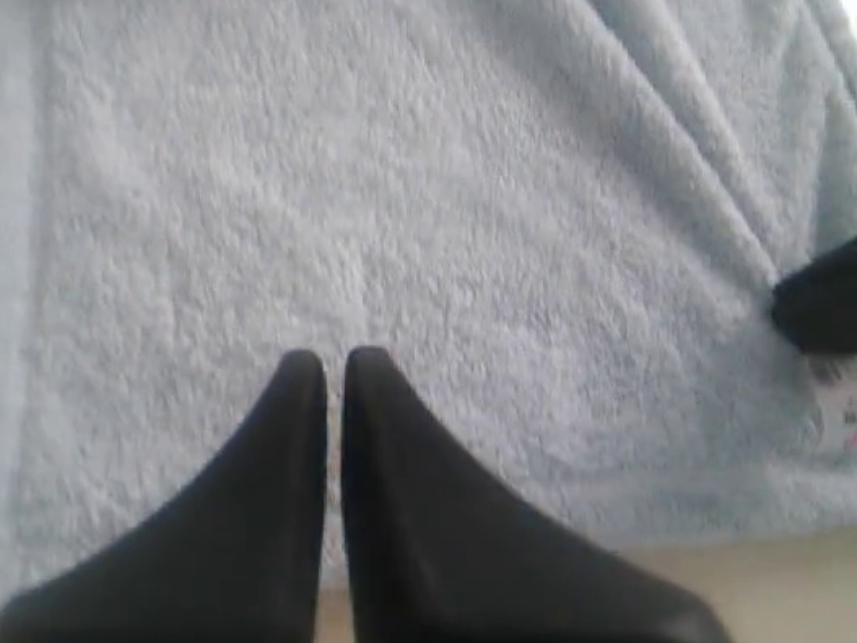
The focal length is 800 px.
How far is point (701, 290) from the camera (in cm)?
26.9
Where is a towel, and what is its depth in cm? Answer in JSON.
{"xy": [516, 132], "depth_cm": 26.7}
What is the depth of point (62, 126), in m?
0.219
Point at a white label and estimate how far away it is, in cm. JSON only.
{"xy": [833, 373], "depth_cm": 27.2}
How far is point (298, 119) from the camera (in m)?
0.244
